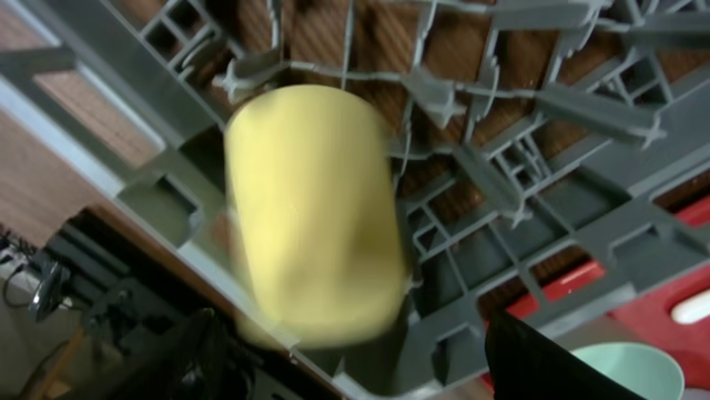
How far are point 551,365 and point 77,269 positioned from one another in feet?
0.938

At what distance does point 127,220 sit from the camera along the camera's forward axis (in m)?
0.249

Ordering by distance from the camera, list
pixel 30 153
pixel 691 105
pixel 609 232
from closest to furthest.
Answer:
pixel 609 232
pixel 691 105
pixel 30 153

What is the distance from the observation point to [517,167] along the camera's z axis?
0.698 ft

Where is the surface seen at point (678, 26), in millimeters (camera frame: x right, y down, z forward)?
(144, -78, 159)

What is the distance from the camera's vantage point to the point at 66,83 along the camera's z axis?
0.678 ft

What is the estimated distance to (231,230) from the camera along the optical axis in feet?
0.509

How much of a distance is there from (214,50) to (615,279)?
0.219 meters

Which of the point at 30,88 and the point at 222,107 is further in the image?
the point at 222,107

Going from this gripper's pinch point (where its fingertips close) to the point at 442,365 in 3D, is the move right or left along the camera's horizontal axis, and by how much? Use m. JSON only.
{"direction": "right", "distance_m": 0.044}

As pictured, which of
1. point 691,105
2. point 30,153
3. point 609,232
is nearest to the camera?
point 609,232

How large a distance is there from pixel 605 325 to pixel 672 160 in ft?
0.434

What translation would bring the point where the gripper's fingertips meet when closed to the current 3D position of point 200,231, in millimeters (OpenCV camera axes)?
(-61, -22, 47)

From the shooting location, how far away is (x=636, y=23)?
0.177 meters

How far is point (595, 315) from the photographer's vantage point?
5.93 inches

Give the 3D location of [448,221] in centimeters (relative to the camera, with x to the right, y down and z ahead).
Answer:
(6.2, 1.4, 24.2)

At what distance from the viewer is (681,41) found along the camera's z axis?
0.163 m

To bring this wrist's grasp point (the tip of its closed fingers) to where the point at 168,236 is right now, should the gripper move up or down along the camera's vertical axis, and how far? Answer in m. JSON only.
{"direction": "up", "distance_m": 0.021}

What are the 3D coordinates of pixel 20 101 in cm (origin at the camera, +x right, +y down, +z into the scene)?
(-10.7, -3.2, 11.4)

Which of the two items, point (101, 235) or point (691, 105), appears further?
point (101, 235)

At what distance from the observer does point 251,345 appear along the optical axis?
28.6 cm

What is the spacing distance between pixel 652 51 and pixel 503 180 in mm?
119

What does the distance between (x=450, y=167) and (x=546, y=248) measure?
71 mm

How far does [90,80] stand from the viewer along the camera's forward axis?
0.471 ft

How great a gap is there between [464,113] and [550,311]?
0.371ft

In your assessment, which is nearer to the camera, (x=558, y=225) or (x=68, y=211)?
(x=558, y=225)

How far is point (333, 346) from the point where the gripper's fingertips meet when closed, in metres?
0.091
